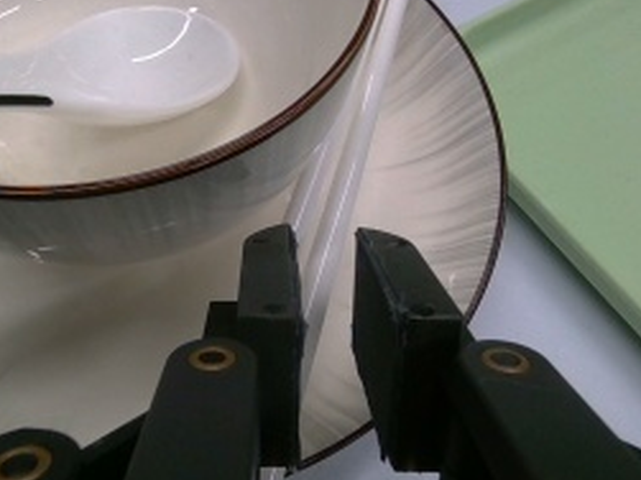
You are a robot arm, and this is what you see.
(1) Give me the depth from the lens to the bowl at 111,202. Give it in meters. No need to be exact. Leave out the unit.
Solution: 0.08
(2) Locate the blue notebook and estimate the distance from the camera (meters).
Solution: Not visible
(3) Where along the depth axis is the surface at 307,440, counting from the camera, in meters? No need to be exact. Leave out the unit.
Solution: 0.11
